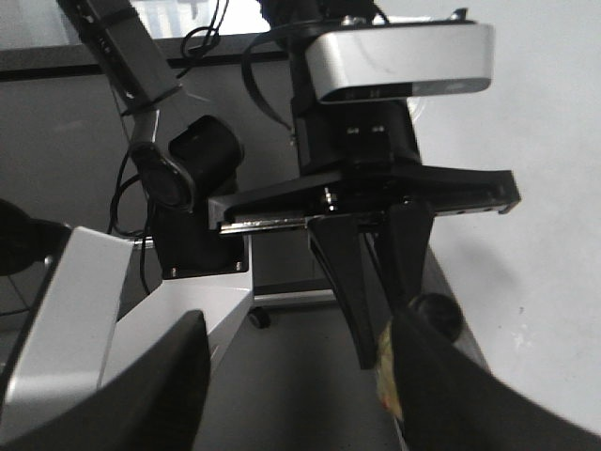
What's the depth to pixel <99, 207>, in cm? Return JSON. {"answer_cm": 108.1}
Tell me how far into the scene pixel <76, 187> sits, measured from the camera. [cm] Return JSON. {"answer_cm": 104.6}
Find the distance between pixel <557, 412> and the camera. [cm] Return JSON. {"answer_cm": 24.6}
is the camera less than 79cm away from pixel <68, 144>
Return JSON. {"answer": false}
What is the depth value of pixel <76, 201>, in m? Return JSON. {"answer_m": 1.067}
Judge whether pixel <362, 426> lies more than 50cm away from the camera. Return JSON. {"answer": true}
